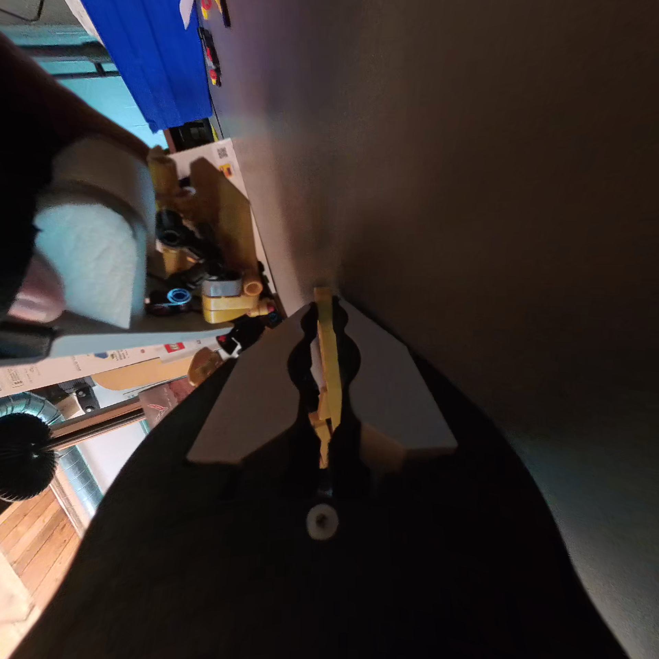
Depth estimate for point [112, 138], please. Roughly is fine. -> Around 9 centimetres
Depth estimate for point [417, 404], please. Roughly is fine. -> Around 8 centimetres
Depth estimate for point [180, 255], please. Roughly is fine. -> Around 9 centimetres
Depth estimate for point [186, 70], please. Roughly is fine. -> Around 37 centimetres
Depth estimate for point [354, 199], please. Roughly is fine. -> Around 11 centimetres
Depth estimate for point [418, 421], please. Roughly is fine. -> Around 7 centimetres
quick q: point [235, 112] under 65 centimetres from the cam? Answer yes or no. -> Yes
